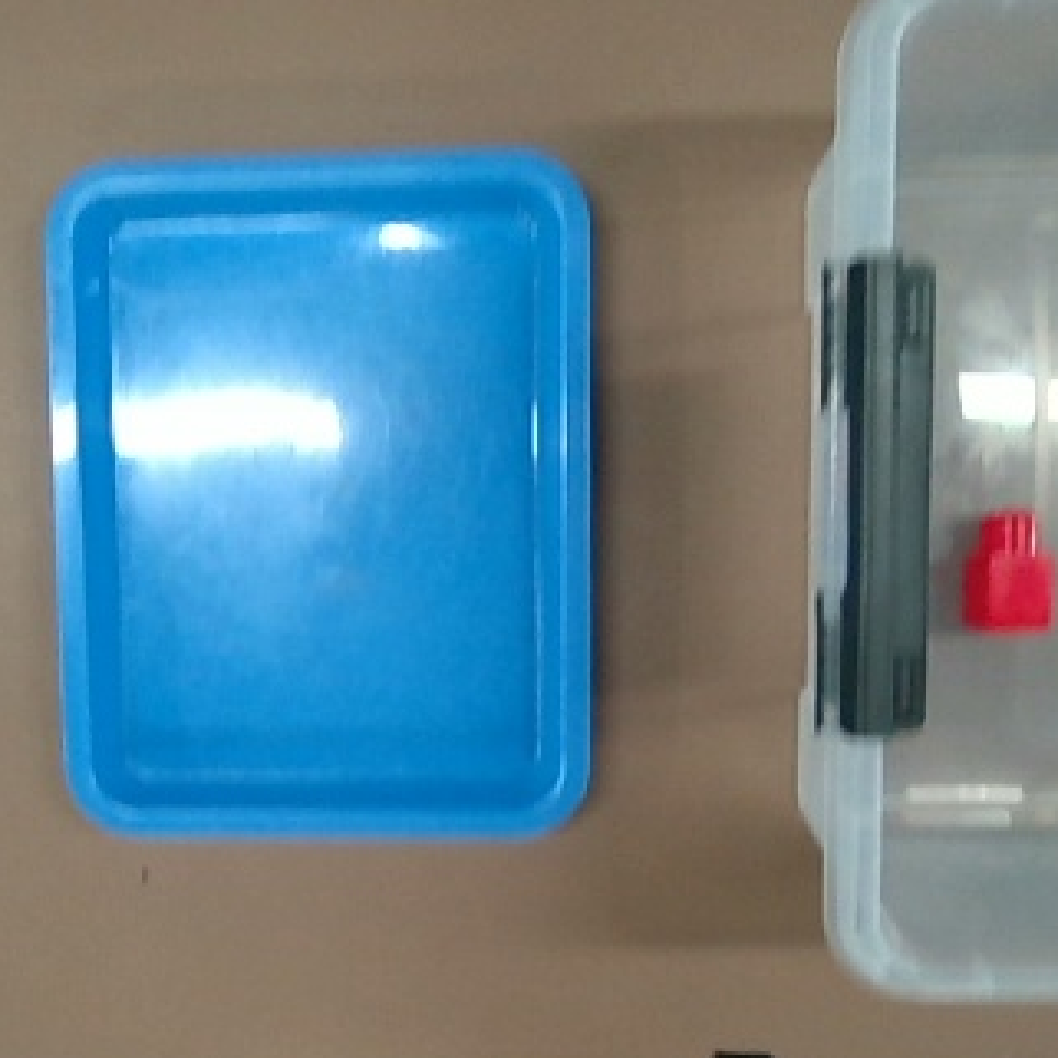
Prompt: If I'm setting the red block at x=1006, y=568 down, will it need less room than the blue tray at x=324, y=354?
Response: yes

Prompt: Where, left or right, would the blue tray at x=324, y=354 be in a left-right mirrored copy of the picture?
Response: right

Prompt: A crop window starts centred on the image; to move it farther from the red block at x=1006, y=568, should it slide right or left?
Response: left

